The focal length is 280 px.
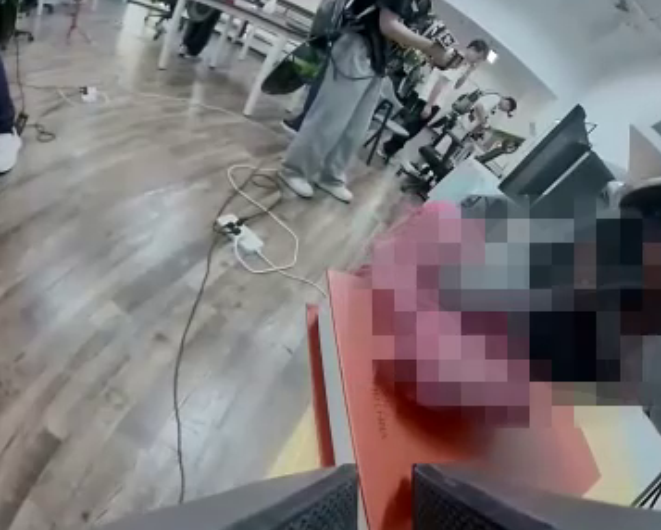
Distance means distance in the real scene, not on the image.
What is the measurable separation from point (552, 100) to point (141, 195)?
198.70 inches

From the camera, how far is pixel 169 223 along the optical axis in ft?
3.83

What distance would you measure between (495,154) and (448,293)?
382.9 centimetres

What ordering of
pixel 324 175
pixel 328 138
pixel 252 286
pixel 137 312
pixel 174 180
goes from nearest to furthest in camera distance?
pixel 137 312 → pixel 252 286 → pixel 174 180 → pixel 328 138 → pixel 324 175

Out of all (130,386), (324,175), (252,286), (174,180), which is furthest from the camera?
(324,175)

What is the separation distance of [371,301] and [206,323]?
0.92m

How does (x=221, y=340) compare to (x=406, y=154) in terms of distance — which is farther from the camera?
(x=406, y=154)

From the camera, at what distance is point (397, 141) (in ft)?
10.41

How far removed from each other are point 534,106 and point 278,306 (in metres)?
4.84

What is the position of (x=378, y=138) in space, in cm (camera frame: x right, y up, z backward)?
(45.5, 131.3, -281.9)

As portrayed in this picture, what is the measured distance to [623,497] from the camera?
0.20 meters

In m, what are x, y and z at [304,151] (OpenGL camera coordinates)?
(-0.160, 0.667, -1.656)

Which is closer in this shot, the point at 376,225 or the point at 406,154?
the point at 376,225

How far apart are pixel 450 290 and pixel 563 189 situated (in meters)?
1.56

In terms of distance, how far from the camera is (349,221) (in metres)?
1.87

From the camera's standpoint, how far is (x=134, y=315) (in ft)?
2.75

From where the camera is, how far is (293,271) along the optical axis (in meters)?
1.31

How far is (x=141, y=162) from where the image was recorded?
1.35 meters

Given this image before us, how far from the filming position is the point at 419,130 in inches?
117.96

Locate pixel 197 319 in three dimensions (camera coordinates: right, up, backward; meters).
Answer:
(-0.461, -0.172, -0.930)

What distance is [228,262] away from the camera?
3.838 feet

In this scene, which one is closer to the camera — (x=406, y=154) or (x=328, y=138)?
(x=328, y=138)

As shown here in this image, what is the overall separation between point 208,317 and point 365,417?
3.145 feet
